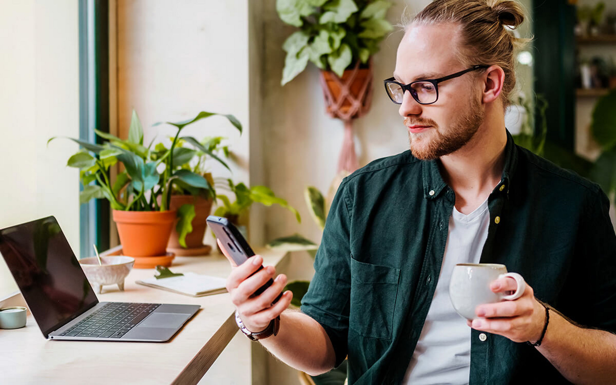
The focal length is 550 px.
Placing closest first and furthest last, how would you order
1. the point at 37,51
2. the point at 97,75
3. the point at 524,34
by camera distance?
the point at 37,51, the point at 97,75, the point at 524,34

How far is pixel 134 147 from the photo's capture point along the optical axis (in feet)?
6.22

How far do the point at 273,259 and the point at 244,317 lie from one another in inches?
42.3

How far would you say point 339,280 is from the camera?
4.30ft

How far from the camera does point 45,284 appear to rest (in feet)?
3.86

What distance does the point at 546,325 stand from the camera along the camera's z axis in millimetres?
958

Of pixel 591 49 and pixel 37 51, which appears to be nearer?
pixel 37 51

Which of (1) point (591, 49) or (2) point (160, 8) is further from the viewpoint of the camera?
(1) point (591, 49)

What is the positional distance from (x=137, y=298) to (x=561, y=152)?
200 centimetres

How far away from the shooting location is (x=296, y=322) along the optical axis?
1.20 m

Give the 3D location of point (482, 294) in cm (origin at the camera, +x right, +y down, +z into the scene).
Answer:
(26, 15, 83)

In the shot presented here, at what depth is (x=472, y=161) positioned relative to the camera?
4.27 feet

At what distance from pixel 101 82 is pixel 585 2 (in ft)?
8.40

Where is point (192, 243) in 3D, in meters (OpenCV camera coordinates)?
(-0.44, 0.20, 2.14)

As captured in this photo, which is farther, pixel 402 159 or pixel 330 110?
pixel 330 110

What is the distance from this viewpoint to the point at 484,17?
1.28 meters

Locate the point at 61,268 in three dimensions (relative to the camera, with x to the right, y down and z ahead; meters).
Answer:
(-0.56, 0.17, 1.27)

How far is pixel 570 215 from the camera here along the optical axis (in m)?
1.23

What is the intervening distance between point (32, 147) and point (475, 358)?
138cm

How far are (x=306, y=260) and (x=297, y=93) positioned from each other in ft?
2.54

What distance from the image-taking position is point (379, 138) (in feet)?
8.31

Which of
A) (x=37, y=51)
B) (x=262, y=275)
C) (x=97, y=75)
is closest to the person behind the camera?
(x=262, y=275)

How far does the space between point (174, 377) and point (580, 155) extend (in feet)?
7.94
